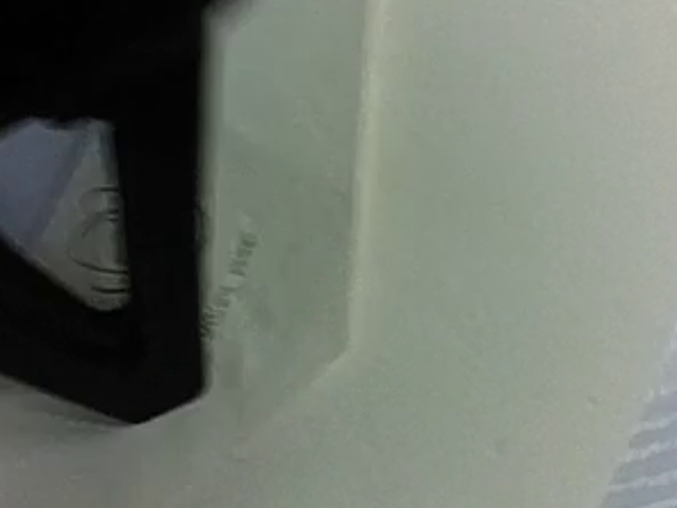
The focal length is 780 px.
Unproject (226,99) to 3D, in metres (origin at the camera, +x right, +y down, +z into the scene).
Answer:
(-0.022, -0.030, 0.147)

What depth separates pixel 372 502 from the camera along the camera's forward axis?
0.135 metres

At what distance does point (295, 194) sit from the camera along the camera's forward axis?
14.4 cm

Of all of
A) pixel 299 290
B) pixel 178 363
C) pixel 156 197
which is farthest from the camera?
pixel 299 290

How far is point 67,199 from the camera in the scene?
144 mm

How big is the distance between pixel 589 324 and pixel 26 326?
0.096 metres

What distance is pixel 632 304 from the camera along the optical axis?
138 millimetres

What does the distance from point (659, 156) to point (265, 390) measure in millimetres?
88

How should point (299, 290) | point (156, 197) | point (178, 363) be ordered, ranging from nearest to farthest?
point (156, 197) → point (178, 363) → point (299, 290)

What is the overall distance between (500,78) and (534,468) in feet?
0.242

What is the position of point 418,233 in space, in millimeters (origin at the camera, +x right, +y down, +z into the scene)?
(15, -4, 142)

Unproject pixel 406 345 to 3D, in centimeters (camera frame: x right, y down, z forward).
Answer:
(1.2, 1.6, 13.9)

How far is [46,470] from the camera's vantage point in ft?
0.448

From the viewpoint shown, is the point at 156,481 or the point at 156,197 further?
the point at 156,481

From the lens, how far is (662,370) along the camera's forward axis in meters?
0.136

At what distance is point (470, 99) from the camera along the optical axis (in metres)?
0.145

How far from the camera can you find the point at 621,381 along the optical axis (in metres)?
0.136

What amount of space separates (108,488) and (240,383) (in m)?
0.032

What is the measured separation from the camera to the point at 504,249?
5.54 inches

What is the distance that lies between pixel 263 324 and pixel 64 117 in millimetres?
74

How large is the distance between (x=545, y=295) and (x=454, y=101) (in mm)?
40

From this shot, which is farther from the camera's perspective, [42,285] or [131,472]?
[131,472]

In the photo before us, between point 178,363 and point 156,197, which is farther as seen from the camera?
point 178,363
